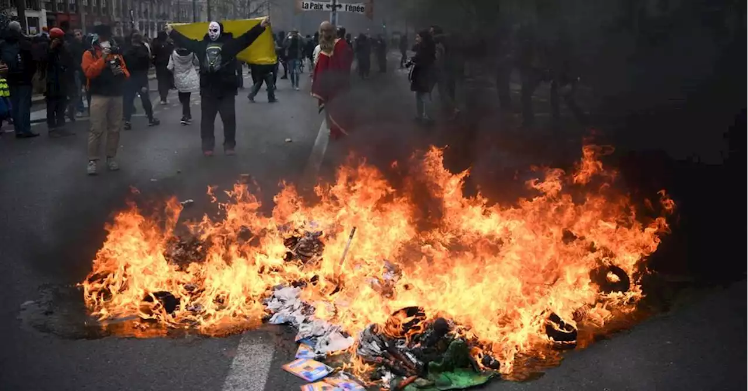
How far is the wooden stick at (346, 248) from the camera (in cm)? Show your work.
Edges: (355, 226), (339, 268)
Actual span ≈ 31.3 cm
Apparent span = √((355 - 339)² + (268 - 226)²) = 45 px
Focal length ≈ 630 px
Distance = focal length · actual span / apparent span = 630 · 31.3 / 45 = 438.2 cm
